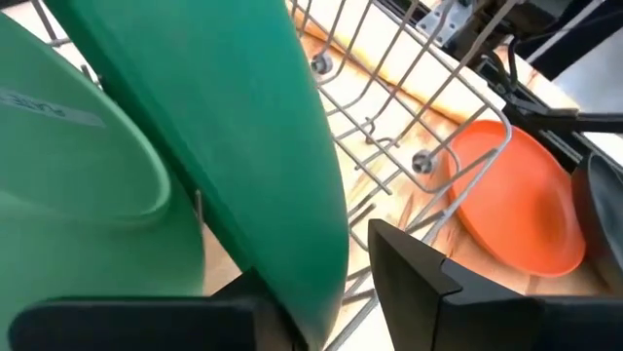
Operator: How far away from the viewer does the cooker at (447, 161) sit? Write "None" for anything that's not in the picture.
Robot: None
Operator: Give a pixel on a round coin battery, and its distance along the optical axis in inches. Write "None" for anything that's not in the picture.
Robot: None
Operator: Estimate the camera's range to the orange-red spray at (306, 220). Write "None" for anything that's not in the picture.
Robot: None
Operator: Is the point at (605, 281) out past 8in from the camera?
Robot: yes
